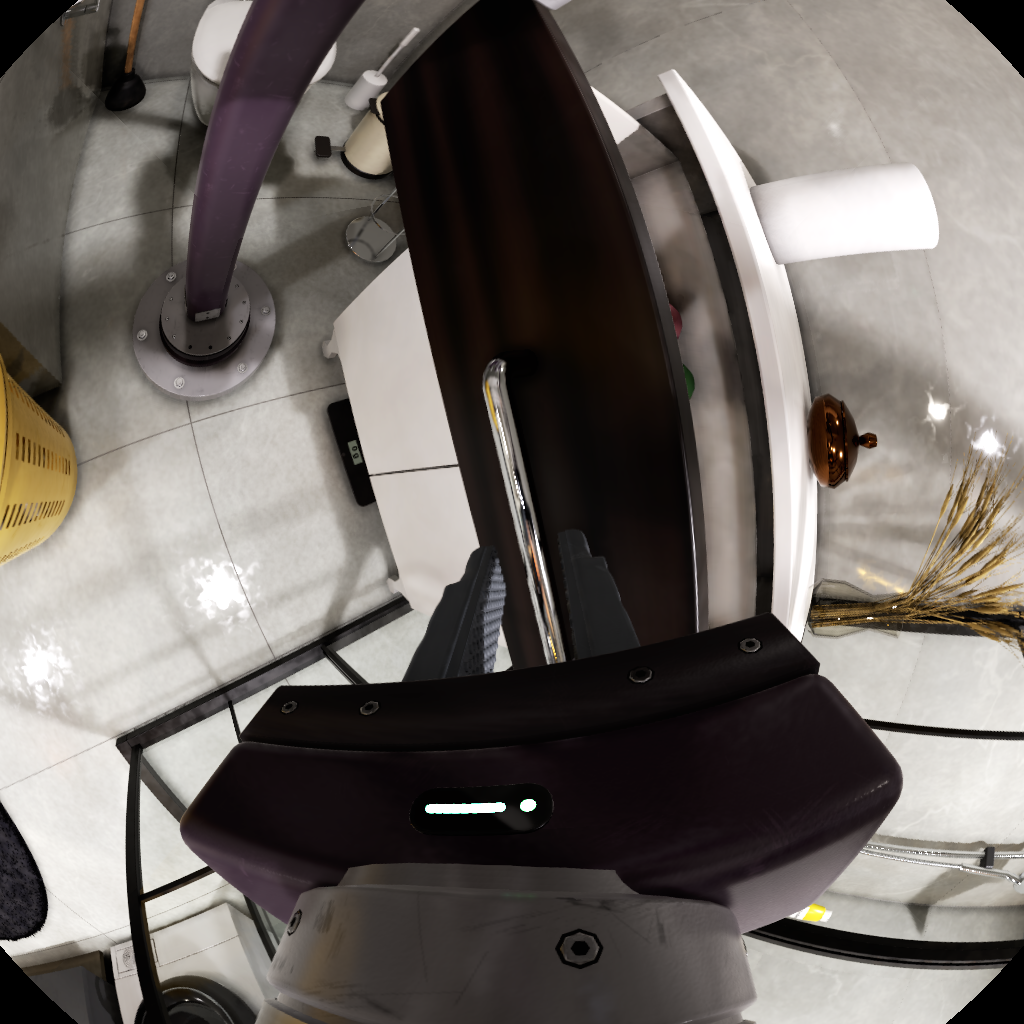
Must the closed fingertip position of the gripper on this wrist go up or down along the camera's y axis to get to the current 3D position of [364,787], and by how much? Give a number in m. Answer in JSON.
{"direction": "down", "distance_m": 0.018}

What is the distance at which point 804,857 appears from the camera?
25mm

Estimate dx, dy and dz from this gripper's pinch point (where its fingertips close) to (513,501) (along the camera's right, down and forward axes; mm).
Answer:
(-8, -28, 18)

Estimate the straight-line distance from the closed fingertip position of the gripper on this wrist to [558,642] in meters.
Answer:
0.066

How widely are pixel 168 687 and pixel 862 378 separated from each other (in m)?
1.505

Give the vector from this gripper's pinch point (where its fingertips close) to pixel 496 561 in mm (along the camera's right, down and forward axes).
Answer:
(-16, -1, -8)

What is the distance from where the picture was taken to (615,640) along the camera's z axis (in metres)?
0.091

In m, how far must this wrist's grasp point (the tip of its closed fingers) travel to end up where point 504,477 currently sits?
0.046

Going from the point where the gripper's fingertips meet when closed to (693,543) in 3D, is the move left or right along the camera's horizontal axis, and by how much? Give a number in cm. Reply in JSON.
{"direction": "right", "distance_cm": 7.6}

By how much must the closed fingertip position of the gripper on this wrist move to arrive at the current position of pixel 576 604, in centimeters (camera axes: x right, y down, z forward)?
(1.0, 0.4, -7.0)

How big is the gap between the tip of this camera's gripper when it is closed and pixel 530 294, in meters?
0.136

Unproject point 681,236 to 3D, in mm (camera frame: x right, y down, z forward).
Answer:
(196, -318, 363)

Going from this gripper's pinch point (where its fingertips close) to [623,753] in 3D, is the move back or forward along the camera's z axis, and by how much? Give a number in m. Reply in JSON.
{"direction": "back", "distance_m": 0.138}

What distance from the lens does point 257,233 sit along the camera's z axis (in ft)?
2.399

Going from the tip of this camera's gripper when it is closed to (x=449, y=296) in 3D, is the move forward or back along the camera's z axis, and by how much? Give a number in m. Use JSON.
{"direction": "forward", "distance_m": 0.046}

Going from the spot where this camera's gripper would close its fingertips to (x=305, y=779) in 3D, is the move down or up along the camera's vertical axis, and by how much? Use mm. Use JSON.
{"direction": "down", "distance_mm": 20}

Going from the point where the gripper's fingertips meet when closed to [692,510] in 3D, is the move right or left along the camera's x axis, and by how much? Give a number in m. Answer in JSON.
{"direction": "right", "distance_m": 0.073}

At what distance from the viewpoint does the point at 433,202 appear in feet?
0.684

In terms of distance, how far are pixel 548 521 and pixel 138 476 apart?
921 mm

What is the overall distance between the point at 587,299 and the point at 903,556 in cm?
72.2
